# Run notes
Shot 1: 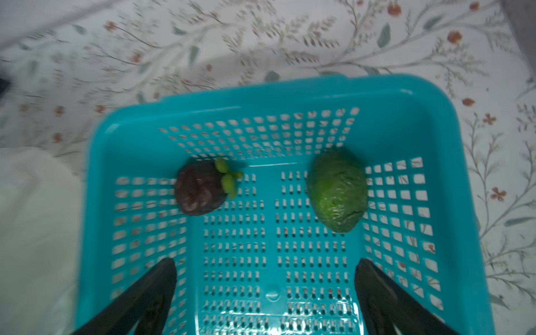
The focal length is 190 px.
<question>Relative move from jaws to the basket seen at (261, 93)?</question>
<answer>That's 0.4 centimeters to the left, 7.2 centimeters up and 7.3 centimeters forward.</answer>
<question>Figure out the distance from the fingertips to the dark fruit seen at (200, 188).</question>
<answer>Looks like 12.4 centimeters.</answer>
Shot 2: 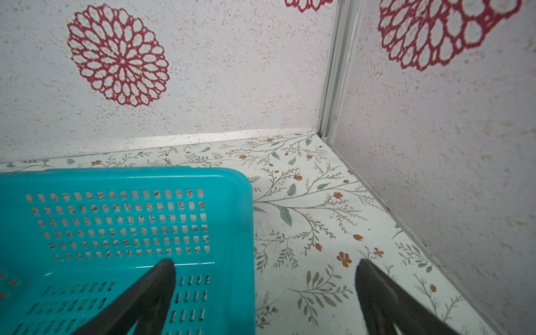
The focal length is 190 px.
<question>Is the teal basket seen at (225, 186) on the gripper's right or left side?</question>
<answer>The teal basket seen at (225, 186)? left.</answer>
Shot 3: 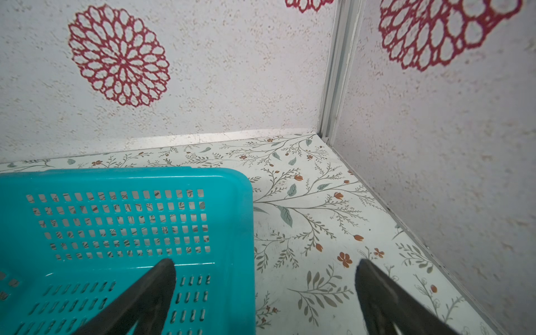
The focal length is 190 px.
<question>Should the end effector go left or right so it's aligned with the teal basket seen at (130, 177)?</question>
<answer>The answer is left.</answer>
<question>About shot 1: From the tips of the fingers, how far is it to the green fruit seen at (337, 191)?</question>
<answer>Distance is 10.2 centimeters.</answer>
